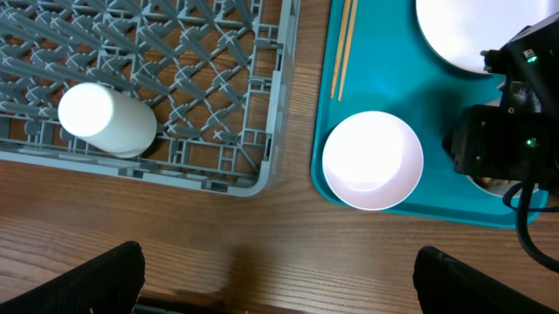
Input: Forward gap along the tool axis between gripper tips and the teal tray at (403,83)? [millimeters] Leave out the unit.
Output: 318
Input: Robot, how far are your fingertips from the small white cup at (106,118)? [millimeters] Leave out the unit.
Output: 263
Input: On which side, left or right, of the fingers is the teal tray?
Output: right
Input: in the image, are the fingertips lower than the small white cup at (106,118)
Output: yes
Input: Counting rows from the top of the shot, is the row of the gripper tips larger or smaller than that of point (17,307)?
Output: smaller
